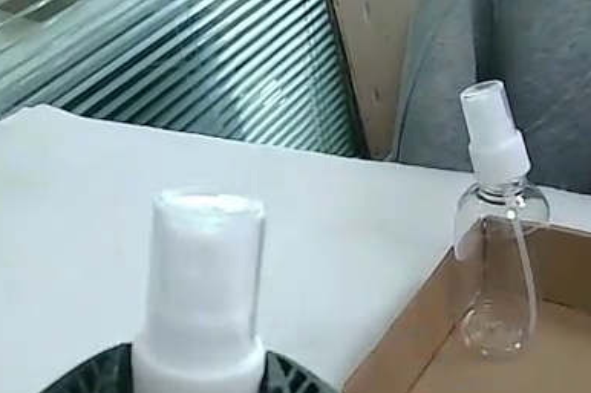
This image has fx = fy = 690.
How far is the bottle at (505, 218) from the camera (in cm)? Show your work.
Physical size ≈ 4.7 cm
Endpoints: (455, 218), (548, 218)
Apparent size = 548 - 455 = 93 px
Depth = focal length * physical size / apparent size = 690 * 4.7 / 93 = 34.9 cm
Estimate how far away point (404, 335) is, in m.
0.361
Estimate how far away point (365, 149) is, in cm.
161.1
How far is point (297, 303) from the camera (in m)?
0.444
